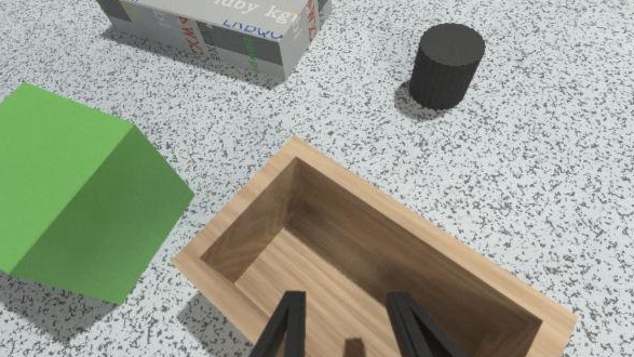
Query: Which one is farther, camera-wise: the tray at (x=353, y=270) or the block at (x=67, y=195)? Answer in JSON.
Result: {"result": "tray"}
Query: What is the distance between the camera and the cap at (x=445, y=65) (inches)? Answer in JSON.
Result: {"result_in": 6}
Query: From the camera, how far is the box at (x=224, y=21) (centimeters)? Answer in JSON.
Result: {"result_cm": 17}
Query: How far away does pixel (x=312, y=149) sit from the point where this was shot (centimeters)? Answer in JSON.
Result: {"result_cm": 12}
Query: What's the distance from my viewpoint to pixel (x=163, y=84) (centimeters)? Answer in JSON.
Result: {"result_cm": 19}
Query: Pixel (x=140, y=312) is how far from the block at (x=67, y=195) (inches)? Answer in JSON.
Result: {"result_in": 2}
